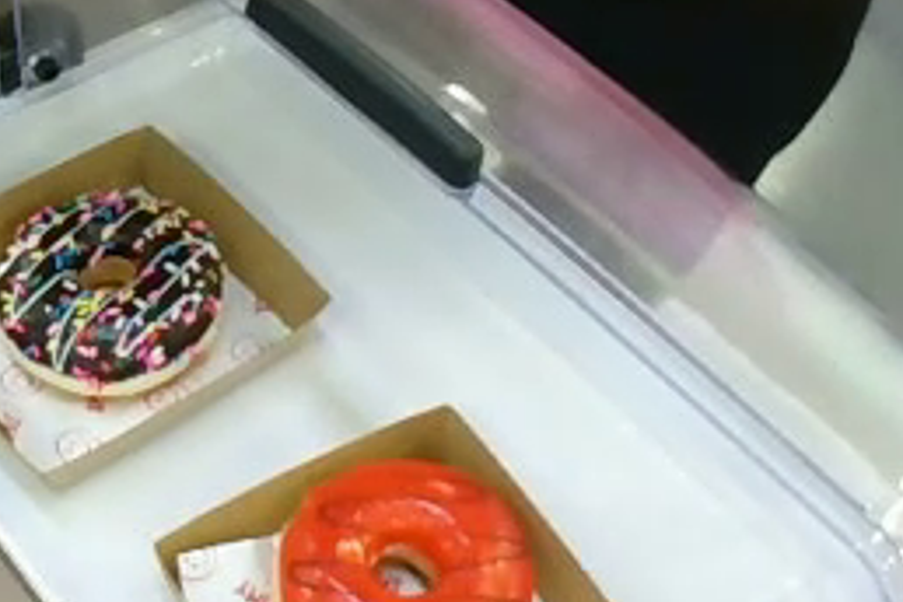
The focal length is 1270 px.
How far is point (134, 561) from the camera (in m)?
0.459
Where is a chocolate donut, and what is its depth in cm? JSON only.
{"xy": [110, 281], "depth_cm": 50.4}
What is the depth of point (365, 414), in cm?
50.9
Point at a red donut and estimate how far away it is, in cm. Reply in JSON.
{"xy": [407, 568], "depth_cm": 44.5}
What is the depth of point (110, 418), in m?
0.486
